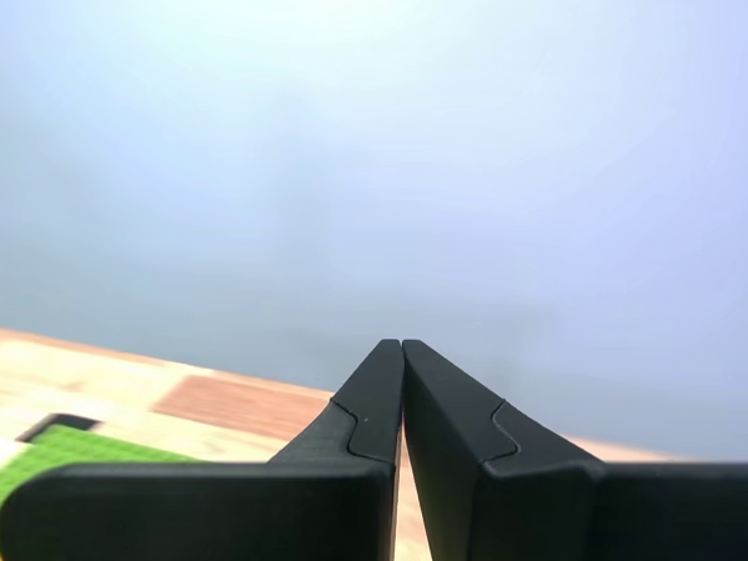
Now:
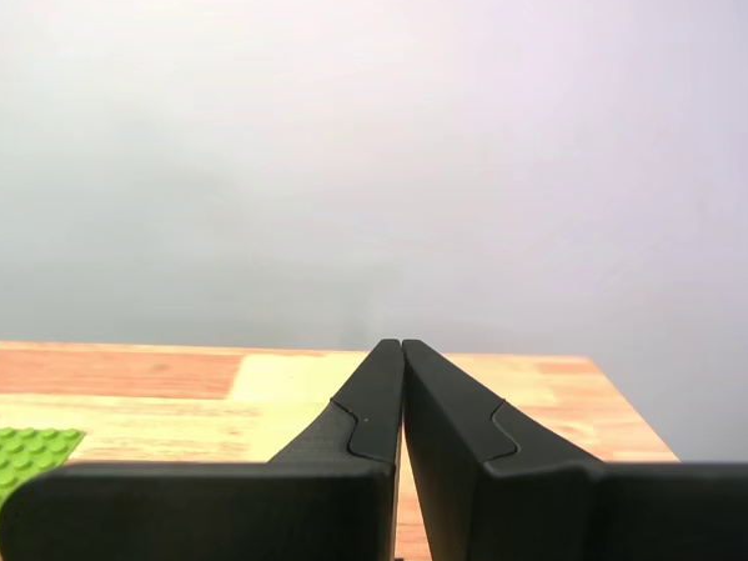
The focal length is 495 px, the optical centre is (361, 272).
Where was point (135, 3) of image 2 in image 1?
[348, 48]
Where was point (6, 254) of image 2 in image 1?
[215, 261]
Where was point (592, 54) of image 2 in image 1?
out of view
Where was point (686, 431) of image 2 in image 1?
out of view
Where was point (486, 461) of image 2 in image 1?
on the gripper
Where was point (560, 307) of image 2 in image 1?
out of view
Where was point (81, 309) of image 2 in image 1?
[268, 315]
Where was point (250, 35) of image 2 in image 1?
[452, 78]
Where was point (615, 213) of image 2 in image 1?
out of view
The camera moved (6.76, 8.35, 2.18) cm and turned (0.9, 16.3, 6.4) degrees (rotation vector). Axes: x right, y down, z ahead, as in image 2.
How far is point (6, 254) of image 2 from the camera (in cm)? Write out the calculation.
Same point in image 1: (215, 261)
Lens distortion: small
Without the rotation = (215, 261) rotated by (-0.9, -16.3, -6.4) degrees = (43, 295)
Shift in y = 295 - 254 = 41 px
Pixels from centre = 295 - 272 = 23 px
Depth = (focal length * move down - pixels from centre * move ahead) / shift = (495 * 8.35 - 23 * 2.18) / 41 = (4133.25 - 50.14) / 41 = 4083.11 / 41 = 99.6 cm
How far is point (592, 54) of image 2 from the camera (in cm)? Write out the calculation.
Same point in image 1: out of view, so can't triangulate
Depth: about 87.7 cm
